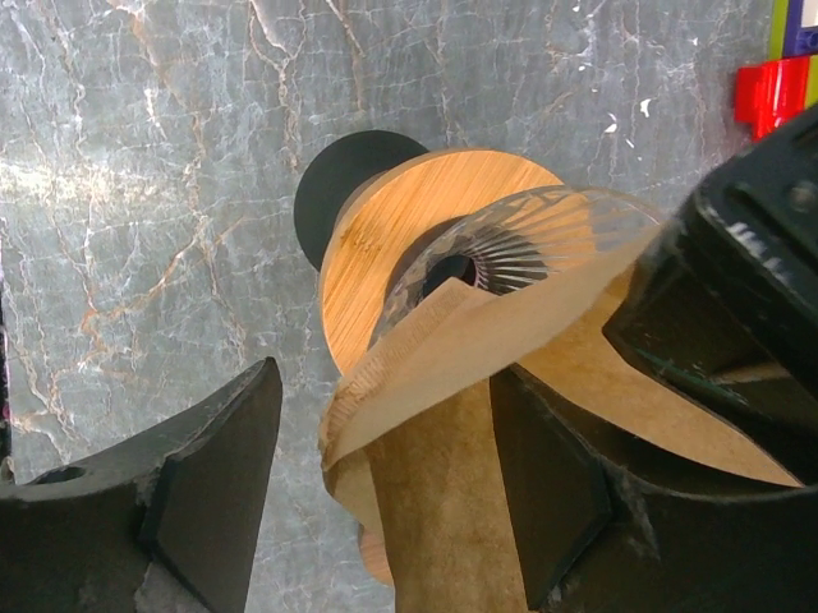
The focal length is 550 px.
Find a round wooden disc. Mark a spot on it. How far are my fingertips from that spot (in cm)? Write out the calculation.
Where the fingertips would meet: at (385, 370), depth: about 15.0 cm
Round wooden disc: at (447, 181), depth: about 17.3 cm
Ahead = object depth - fingertip depth = 17.3 - 15.0 = 2.3 cm
Right of the fingertips: about 1.9 cm
Down from the fingertips: about -5.6 cm
Straight-line distance = sqrt(ahead^2 + right^2 + down^2) = sqrt(2.3^2 + 1.9^2 + (-5.6)^2) = 6.3 cm
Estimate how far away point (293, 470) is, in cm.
37.1
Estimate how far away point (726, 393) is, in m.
0.11
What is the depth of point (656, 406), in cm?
14.0
